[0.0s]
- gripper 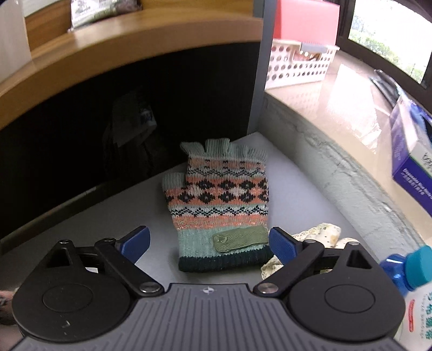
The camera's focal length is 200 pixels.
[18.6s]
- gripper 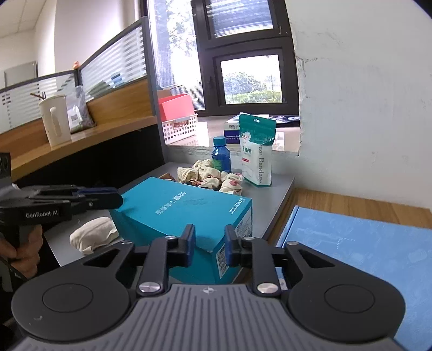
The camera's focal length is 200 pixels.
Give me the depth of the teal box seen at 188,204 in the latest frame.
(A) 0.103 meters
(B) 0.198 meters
B

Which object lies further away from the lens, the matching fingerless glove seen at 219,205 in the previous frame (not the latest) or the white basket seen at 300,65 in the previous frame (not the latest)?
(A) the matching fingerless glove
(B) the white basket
B

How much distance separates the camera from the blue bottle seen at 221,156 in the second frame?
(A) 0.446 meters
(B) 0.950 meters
A

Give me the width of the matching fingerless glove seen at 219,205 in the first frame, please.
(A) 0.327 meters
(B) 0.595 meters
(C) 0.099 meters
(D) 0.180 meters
C

